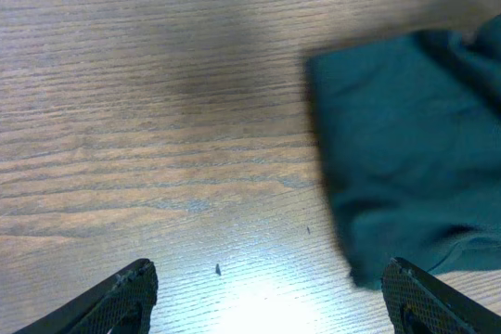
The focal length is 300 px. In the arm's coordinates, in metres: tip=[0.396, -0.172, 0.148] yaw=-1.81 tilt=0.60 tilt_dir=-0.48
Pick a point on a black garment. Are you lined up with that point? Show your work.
Black garment: pixel (441, 109)
Going straight down, the gripper lands at: (239, 230)
Offset right in the picture ≈ 0.181 m
Offset up in the picture ≈ 0.109 m
Picture right, in the arm's axes = (cos(yaw), sin(yaw)) = (cos(-1.81), sin(-1.81)) = (-0.237, -0.972)
Picture up, in the arm's axes = (-sin(yaw), cos(yaw)) = (0.972, -0.237)
Move = offset right × picture right + offset up × picture up = 0.181 × (-0.237, -0.972) + 0.109 × (0.972, -0.237) = (0.063, -0.202) m
Goal = tip + move = (0.396, -0.172) + (0.063, -0.202) = (0.459, -0.374) m
Distance to move = √(0.063² + (-0.202)²) = 0.212 m
Lined up (within 0.02 m)? 0.212 ≥ 0.02, so no
